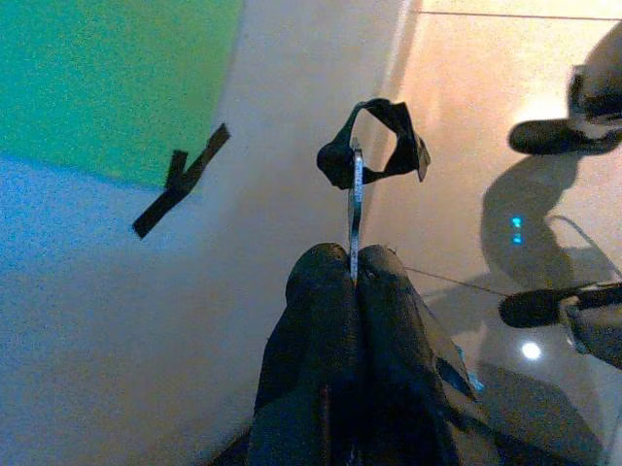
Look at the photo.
point x=103, y=120 distance from lens (millimeters) = 250
Euclidean distance point x=537, y=23 to point x=88, y=111 (millimeters) = 766
dist point x=35, y=241 to point x=36, y=65 (millimeters) = 98
Euclidean distance point x=103, y=120 to point x=472, y=32 (millimeters) = 727
shallower of point x=35, y=241 and point x=537, y=23 = point x=35, y=241
